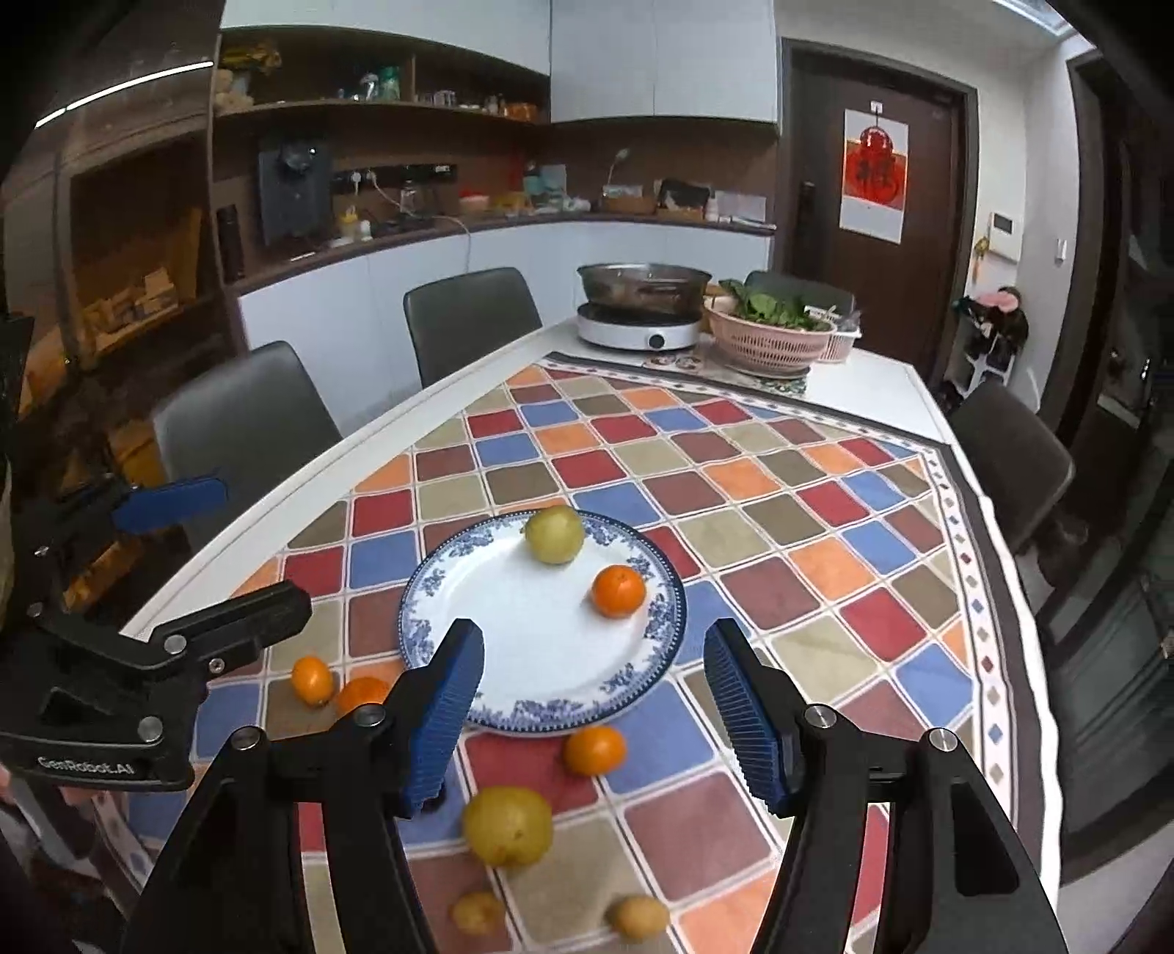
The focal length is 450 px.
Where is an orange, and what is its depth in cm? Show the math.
Pixel: (619, 591)
Edges: (598, 613), (637, 571)
Size in the image = √((637 - 598)² + (613 - 571)²) = 57 px
Physical size ≈ 4.2 cm
Distance = focal length · physical size / size in the image = 450 · 4.2 / 57 = 33.2 cm
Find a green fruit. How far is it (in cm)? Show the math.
Pixel: (554, 533)
Edges: (546, 508), (565, 564)
Size in the image = √((565 - 546)² + (564 - 508)²) = 59 px
Physical size ≈ 4.8 cm
Distance = focal length · physical size / size in the image = 450 · 4.8 / 59 = 36.6 cm
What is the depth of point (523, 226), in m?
1.501
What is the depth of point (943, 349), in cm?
161.8
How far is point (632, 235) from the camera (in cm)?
175.8
